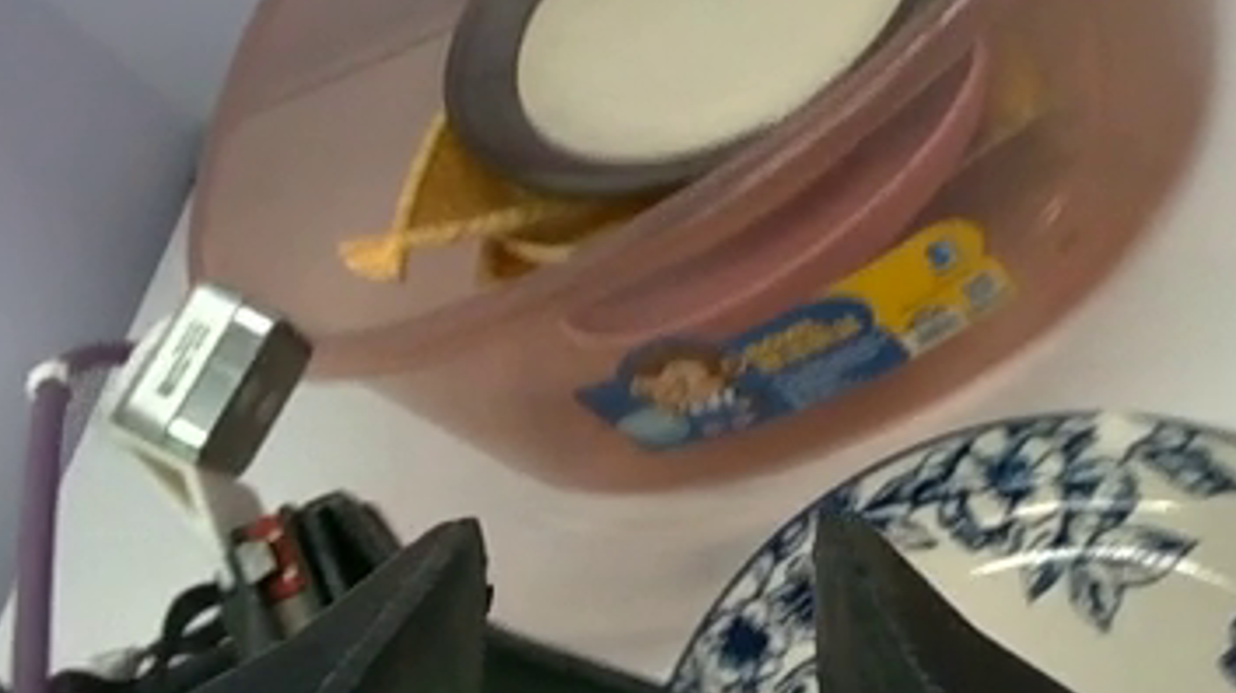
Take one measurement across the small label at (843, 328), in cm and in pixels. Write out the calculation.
True size ≈ 13.9 cm
Opposite edges: (613, 427), (1000, 262)
Size in pixels = √((1000 − 613)² + (427 − 262)²) = 421 px
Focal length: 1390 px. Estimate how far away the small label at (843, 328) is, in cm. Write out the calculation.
Distance from the camera = focal length × true size ÷ size in pixels = 1390 × 13.9 ÷ 421 = 45.9 cm
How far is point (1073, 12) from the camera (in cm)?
38.7
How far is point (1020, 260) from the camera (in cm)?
43.5
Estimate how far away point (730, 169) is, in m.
0.372
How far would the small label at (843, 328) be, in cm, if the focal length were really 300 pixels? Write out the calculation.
Distance from the camera = focal length × true size ÷ size in pixels = 300 × 13.9 ÷ 421 = 9.9 cm
